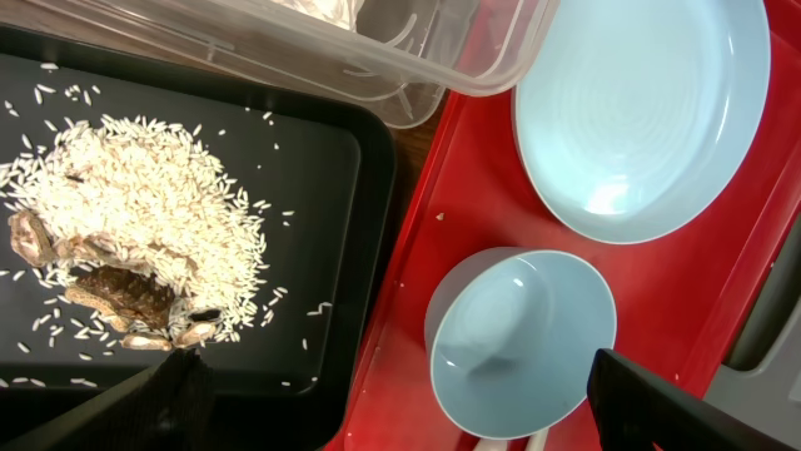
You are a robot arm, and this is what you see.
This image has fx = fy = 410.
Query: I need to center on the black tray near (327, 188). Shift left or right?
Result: left
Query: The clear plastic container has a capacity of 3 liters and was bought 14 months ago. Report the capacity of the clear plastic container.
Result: The clear plastic container has a capacity of 3 liters.
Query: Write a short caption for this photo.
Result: Rice and peanuts beside pale blue dishes
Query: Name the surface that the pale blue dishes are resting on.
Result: A red tray
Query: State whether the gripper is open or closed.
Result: The gripper is open.
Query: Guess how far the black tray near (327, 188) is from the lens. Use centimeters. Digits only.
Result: 22.5
